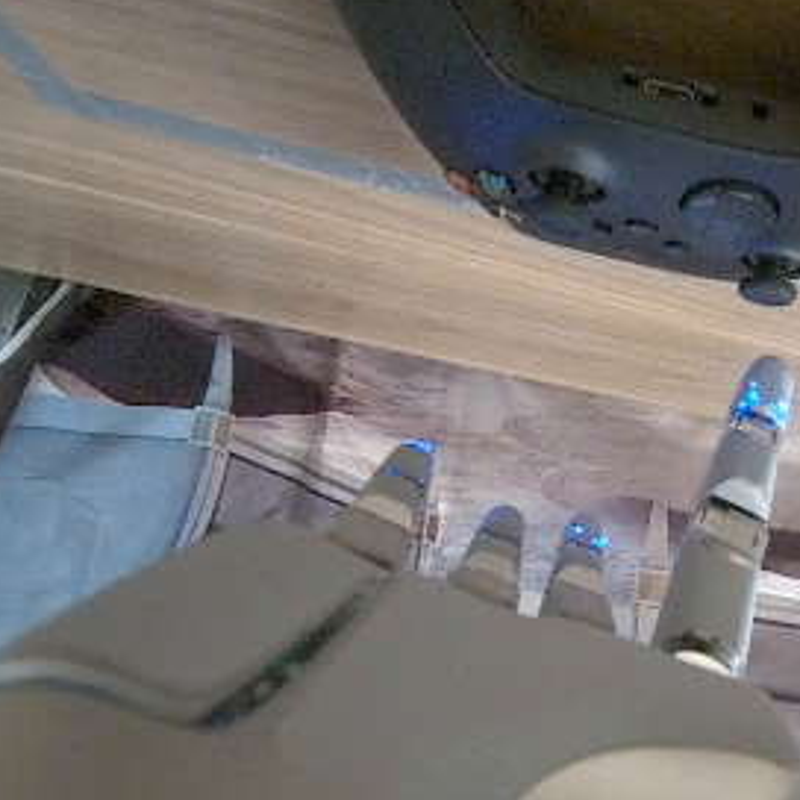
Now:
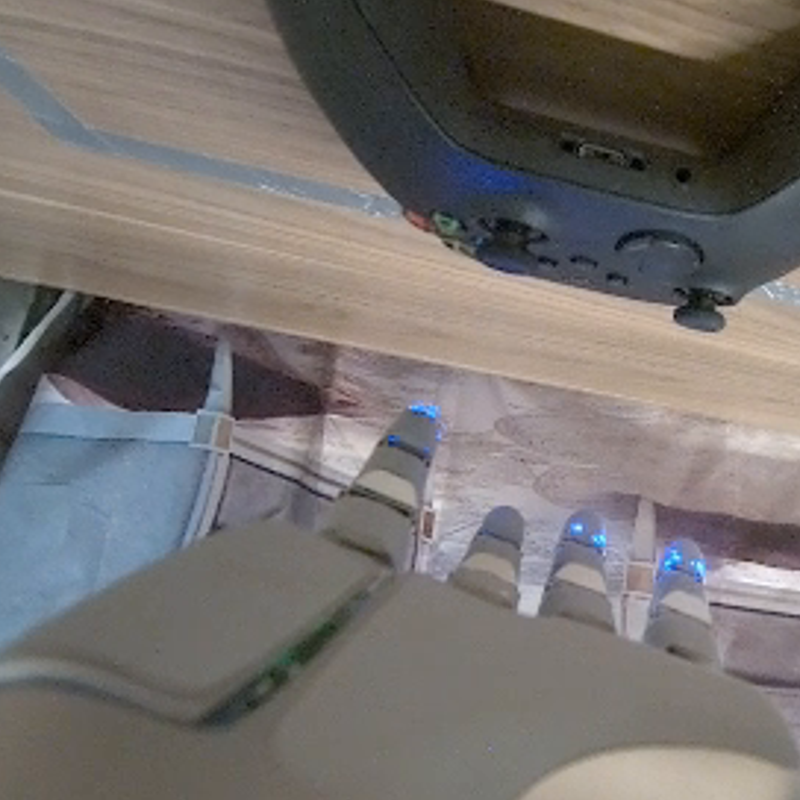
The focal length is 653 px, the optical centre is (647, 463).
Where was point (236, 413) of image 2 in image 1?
[236, 410]
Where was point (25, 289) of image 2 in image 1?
[21, 279]
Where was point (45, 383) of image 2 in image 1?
[38, 374]
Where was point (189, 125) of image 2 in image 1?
[183, 83]
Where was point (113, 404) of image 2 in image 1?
[109, 398]
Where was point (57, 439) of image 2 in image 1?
[49, 433]
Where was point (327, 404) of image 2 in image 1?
[330, 401]
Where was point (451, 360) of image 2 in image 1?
[458, 357]
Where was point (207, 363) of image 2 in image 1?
[207, 358]
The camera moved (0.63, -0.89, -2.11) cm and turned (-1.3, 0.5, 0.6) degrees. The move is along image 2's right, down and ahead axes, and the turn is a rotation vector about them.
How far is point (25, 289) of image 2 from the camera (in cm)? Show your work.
Same point in image 1: (21, 279)
Lens distortion: small, but non-square pixels can throw off triangulation
Depth ≈ 50.9 cm
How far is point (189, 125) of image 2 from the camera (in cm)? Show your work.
Same point in image 1: (183, 83)
Lens distortion: small, but non-square pixels can throw off triangulation
Depth ≈ 24.9 cm
